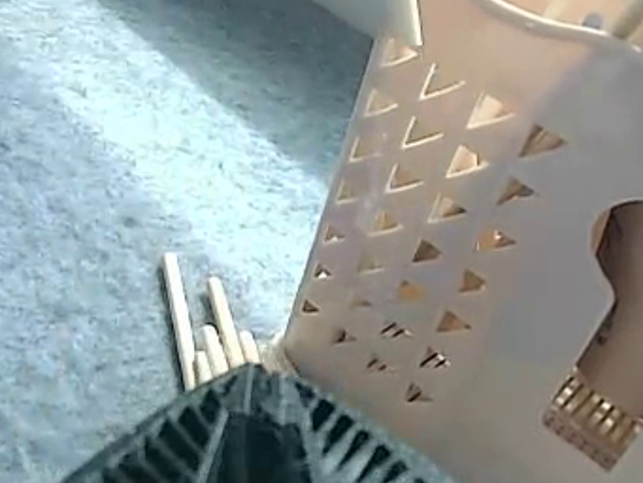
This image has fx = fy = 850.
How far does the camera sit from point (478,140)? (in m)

0.220 m

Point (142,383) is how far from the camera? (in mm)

281 mm

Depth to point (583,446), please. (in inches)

9.2 in

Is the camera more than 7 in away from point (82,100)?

yes

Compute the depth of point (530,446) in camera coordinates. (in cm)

24.4 cm

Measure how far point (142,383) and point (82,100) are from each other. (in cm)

18.3 cm

